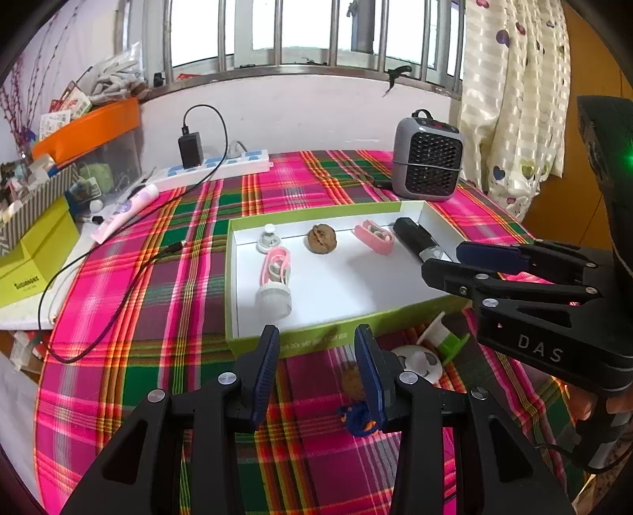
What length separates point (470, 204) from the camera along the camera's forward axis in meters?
0.377

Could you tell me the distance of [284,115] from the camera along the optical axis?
0.525m

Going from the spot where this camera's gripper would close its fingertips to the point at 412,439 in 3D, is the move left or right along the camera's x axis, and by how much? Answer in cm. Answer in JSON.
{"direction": "right", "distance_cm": 2.5}

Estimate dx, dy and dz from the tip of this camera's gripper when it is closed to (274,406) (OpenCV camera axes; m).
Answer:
(-0.028, 0.058, 0.014)

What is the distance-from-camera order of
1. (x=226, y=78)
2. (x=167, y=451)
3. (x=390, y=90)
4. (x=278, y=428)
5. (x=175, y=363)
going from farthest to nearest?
(x=390, y=90)
(x=226, y=78)
(x=175, y=363)
(x=278, y=428)
(x=167, y=451)

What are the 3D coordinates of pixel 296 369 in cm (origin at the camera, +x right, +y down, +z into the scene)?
(-1.5, 7.2, 16.6)

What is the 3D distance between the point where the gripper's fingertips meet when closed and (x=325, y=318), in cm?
6.8

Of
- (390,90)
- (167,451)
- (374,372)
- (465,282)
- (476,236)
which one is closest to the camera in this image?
(167,451)

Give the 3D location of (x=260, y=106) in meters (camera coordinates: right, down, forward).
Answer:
(-0.140, -0.403, 0.494)

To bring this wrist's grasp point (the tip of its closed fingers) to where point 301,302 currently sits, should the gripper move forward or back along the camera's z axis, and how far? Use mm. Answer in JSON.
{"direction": "forward", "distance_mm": 78}

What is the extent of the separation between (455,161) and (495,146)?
0.500 metres

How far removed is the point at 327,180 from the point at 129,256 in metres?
0.325

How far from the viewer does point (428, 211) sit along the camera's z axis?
0.280 metres

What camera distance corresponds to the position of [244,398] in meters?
0.071

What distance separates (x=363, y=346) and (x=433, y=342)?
0.311 ft

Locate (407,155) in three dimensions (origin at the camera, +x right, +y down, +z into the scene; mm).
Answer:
(130, -163, 306)

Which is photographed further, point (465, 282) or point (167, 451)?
point (465, 282)

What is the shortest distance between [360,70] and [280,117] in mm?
249

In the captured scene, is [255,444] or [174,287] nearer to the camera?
[255,444]

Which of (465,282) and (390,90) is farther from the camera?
(390,90)

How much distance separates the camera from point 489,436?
4.4 centimetres

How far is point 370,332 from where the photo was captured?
10.9cm

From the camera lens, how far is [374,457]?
0.118 m

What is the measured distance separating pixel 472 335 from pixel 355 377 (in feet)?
0.403

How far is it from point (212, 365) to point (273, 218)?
0.158 metres

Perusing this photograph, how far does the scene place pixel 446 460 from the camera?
110 mm

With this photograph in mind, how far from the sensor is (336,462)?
11.7cm
